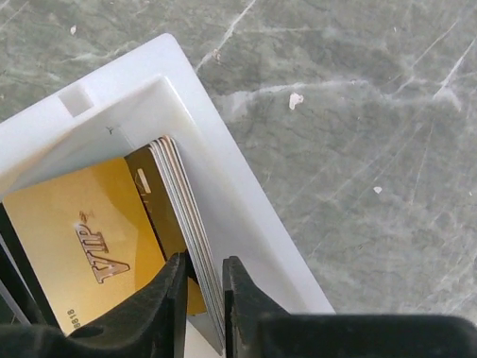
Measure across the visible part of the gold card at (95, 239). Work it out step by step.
True size ≈ 5.0 cm
Edges: (32, 267), (147, 217)
Size in the image = √((147 − 32)² + (267 − 217)²) = 125 px
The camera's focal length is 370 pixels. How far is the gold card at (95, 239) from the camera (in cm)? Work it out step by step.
Depth = focal length × true size / size in the image = 370 × 5.0 / 125 = 14.8 cm
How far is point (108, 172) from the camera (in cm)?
15.5
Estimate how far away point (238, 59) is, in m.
0.19
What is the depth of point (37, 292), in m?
0.15
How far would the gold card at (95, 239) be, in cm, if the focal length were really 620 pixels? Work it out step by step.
Depth = focal length × true size / size in the image = 620 × 5.0 / 125 = 24.8 cm
